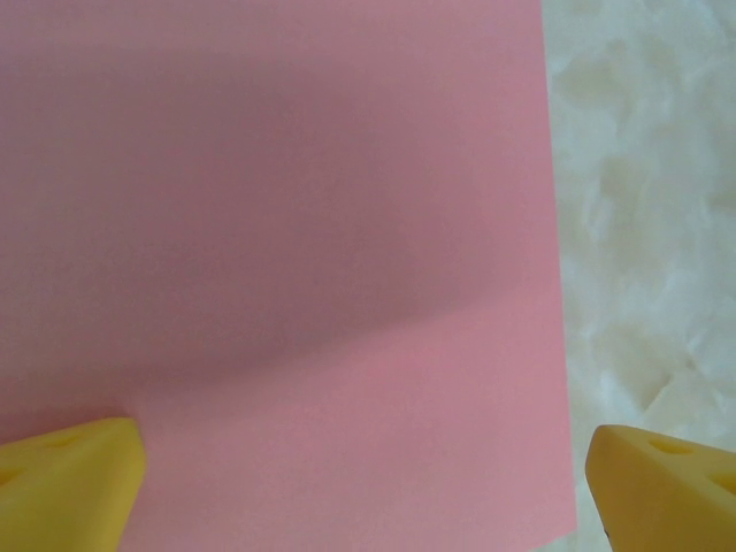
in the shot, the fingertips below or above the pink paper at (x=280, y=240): below
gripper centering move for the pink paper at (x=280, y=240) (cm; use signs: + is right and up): [-1.9, 3.5]
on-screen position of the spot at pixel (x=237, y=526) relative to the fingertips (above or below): below
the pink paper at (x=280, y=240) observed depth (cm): 10.2
